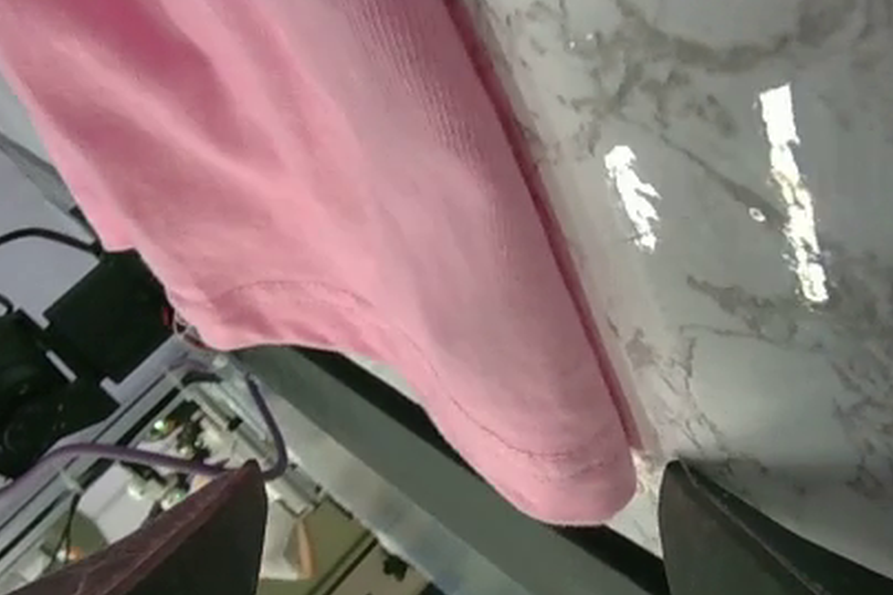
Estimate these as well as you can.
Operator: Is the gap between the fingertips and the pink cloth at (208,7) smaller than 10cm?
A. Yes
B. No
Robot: A.
